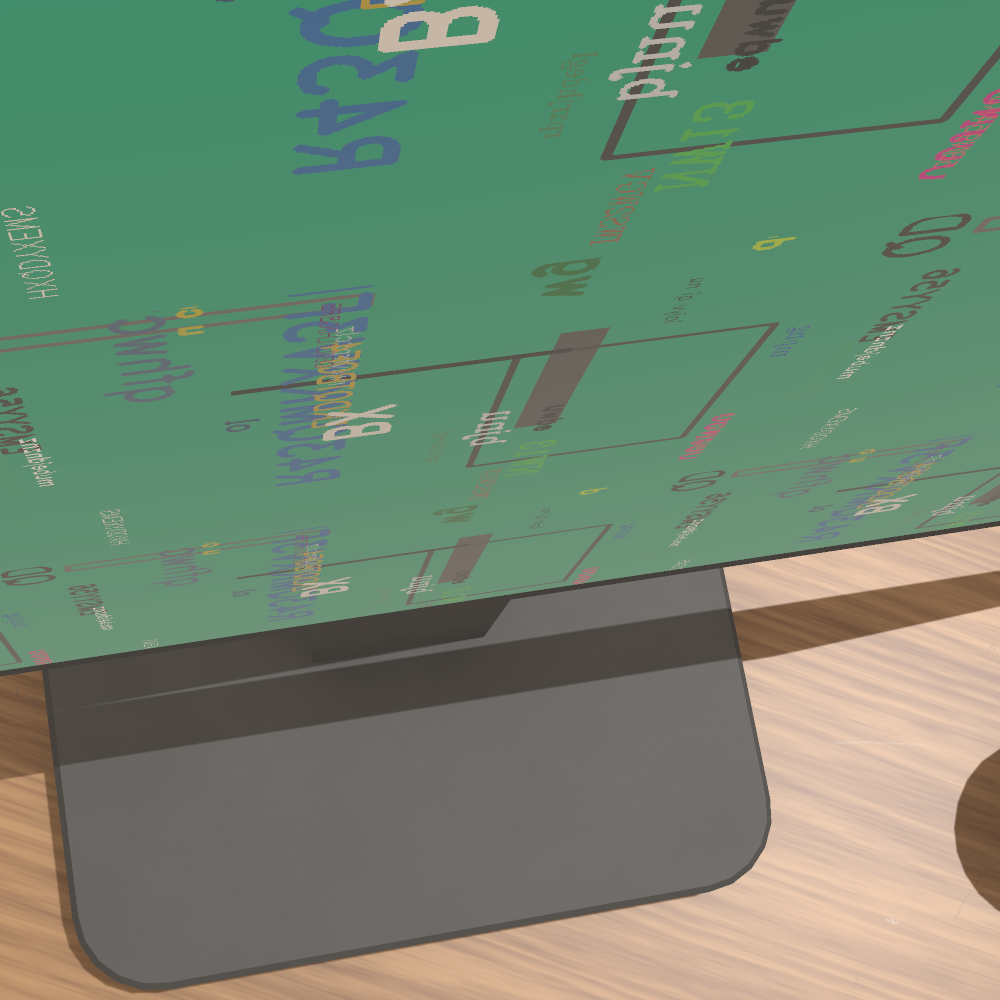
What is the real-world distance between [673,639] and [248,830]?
0.148m

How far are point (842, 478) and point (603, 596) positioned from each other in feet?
0.708

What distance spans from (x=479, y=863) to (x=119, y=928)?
11.0cm

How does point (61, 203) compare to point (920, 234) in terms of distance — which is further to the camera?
point (920, 234)

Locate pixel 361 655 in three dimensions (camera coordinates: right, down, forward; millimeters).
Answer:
(-44, 49, 592)

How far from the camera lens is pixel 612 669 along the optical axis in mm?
602

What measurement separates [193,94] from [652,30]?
0.043 meters

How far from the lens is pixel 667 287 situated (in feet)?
0.824

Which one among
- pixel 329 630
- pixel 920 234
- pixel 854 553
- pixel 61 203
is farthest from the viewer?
pixel 854 553

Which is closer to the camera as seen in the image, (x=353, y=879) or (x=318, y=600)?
(x=318, y=600)

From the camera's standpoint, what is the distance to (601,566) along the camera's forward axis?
452 mm

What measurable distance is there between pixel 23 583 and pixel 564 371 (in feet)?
0.432

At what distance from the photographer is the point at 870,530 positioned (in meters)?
0.469

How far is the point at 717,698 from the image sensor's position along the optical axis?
1.983 ft

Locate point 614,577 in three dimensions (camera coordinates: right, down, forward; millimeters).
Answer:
(29, 19, 471)

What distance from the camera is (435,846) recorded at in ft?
1.909

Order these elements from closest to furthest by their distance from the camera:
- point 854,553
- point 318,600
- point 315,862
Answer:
point 318,600, point 315,862, point 854,553

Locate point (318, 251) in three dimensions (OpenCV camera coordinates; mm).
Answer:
(-21, -29, 216)

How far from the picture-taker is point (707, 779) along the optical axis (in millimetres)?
598

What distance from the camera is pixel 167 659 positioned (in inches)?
23.03

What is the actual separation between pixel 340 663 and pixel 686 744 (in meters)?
0.113

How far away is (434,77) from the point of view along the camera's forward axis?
0.581ft
